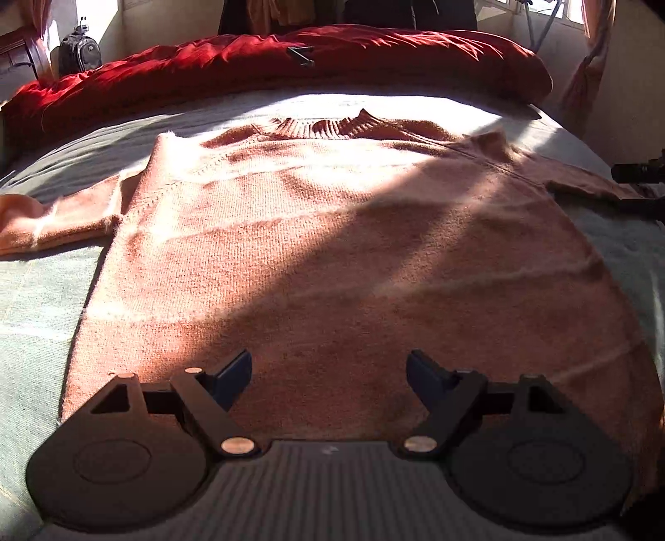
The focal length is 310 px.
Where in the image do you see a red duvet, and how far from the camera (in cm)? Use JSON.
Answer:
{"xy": [290, 61], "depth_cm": 61.0}

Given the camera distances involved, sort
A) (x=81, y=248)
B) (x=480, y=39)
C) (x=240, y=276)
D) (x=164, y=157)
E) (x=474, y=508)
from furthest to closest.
(x=480, y=39), (x=164, y=157), (x=81, y=248), (x=240, y=276), (x=474, y=508)

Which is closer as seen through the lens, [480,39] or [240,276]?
[240,276]

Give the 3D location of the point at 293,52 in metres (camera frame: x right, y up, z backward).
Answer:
(-0.093, 0.533, -0.620)

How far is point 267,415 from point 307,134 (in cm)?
35.6

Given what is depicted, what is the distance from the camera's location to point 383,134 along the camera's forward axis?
15.46 inches

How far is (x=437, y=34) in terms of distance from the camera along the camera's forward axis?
0.68 m

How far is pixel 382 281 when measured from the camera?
8.24 inches

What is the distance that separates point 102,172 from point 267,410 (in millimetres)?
451

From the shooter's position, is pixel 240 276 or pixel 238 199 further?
pixel 238 199

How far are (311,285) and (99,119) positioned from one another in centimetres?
83.1

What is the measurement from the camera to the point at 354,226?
24.6cm

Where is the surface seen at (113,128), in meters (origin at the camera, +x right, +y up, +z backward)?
(-0.502, 0.333, -0.529)

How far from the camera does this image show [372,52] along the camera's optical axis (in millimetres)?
608

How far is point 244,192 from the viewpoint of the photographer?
29.0cm

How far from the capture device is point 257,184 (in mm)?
298

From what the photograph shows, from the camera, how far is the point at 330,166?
0.32m

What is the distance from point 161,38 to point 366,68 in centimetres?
202.6

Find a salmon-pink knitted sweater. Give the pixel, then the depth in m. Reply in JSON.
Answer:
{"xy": [333, 233], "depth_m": 0.241}
